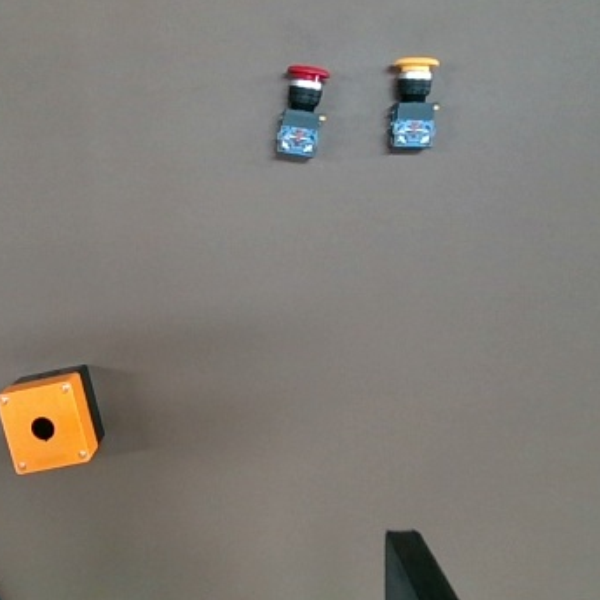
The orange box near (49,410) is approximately 8.4 centimetres in width.
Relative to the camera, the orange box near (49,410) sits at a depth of 60.9 centimetres.
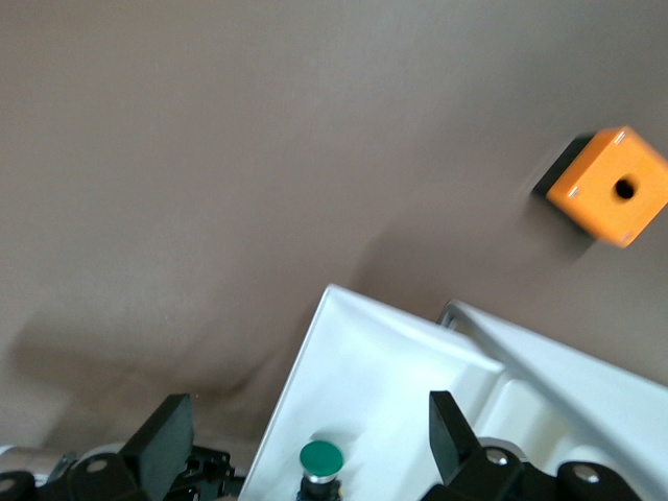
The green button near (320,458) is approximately 3.7 centimetres in width.
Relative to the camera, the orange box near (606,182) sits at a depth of 34.7 centimetres.
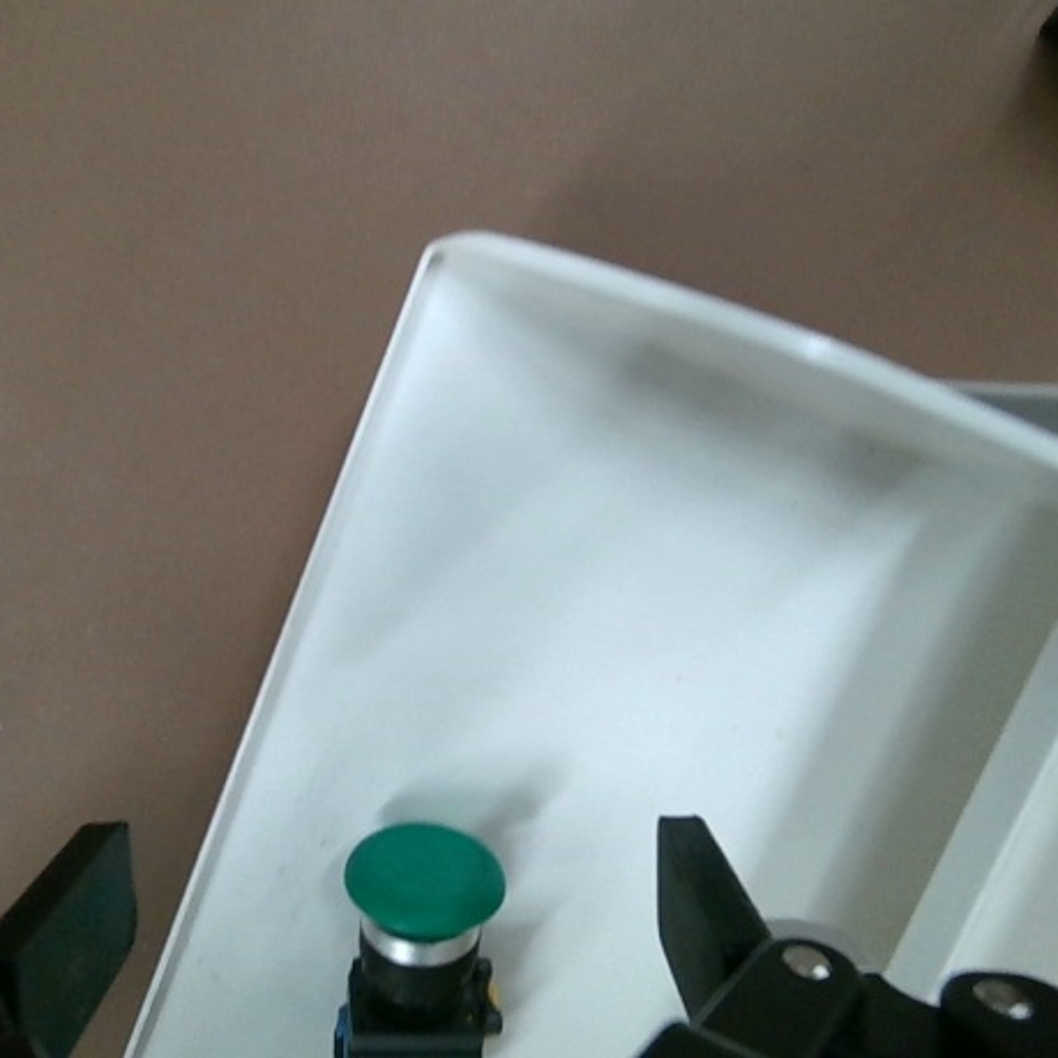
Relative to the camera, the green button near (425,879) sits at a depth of 20.9 centimetres.
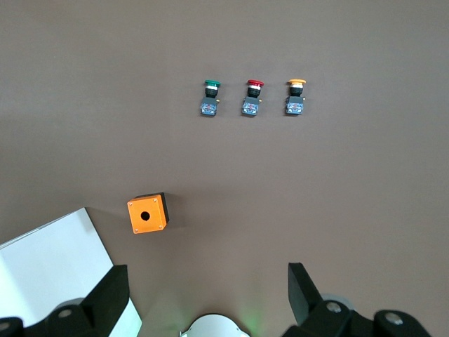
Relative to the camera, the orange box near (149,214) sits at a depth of 63.3 centimetres.
